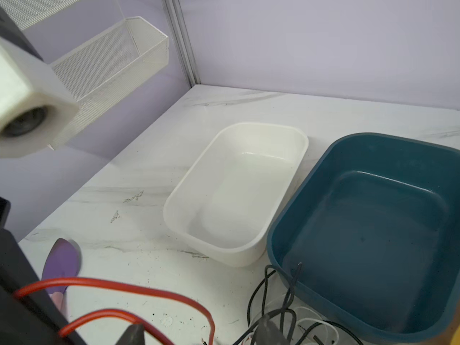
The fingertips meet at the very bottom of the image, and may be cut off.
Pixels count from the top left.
> Is the blue tub @ x=380, y=221 inside 16cm of the manipulator's finger tips? Reply YES or NO.
NO
> my fingertips and the shiny white plastic tub @ x=222, y=205, less than 22cm apart? Reply YES or NO.
NO
